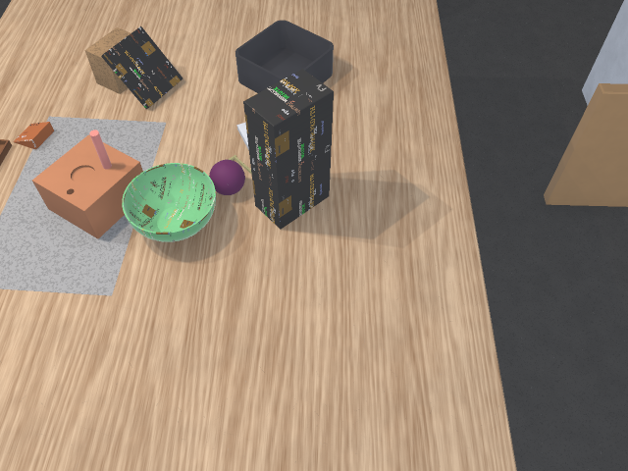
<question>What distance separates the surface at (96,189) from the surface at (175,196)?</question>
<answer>119 mm.</answer>
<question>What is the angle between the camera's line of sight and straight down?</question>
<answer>37°.</answer>
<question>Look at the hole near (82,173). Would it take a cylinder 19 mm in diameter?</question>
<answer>Yes.</answer>
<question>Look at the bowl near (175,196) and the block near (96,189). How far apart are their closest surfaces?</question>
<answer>10 mm.</answer>
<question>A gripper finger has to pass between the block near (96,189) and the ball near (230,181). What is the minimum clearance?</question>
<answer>99 mm.</answer>
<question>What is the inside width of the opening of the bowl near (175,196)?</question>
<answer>131 mm.</answer>
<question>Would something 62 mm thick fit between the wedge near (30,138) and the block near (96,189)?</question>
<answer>Yes.</answer>
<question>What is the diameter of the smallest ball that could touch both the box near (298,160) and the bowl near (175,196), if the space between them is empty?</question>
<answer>57 mm.</answer>
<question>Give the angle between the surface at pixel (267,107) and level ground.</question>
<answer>0°.</answer>
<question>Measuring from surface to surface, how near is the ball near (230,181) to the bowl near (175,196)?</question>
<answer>10 mm.</answer>
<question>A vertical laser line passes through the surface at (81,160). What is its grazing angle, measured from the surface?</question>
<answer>89°.</answer>
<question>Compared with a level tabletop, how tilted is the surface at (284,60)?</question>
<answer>0°.</answer>
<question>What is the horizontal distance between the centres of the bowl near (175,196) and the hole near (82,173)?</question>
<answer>137 mm.</answer>
